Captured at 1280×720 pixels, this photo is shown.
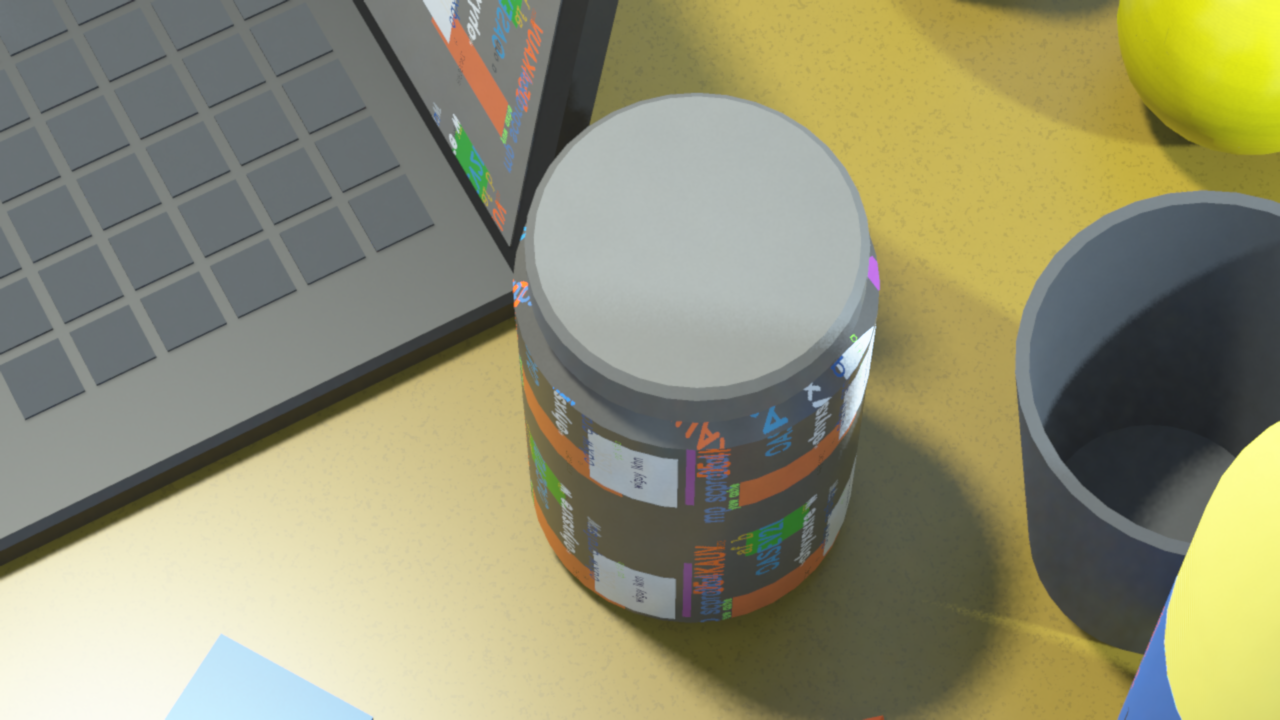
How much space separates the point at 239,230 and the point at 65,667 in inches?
4.59

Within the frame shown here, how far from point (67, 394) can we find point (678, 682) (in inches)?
6.45

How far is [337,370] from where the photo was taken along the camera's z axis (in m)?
0.770

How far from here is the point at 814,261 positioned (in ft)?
2.138

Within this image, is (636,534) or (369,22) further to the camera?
(369,22)

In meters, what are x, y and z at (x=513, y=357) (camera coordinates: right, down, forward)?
(-0.031, -0.001, 0.785)

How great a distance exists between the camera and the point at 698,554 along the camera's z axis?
70.9 cm

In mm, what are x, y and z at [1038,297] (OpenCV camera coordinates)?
(86, -14, 685)

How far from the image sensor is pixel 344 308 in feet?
2.550

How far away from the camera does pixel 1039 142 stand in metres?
0.810

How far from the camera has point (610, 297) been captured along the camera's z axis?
64.8 cm

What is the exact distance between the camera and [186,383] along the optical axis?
76.9cm

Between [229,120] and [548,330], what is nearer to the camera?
[548,330]

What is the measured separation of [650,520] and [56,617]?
0.157 meters

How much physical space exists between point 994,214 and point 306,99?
0.177m

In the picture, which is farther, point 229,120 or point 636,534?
point 229,120

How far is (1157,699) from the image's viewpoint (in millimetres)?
602
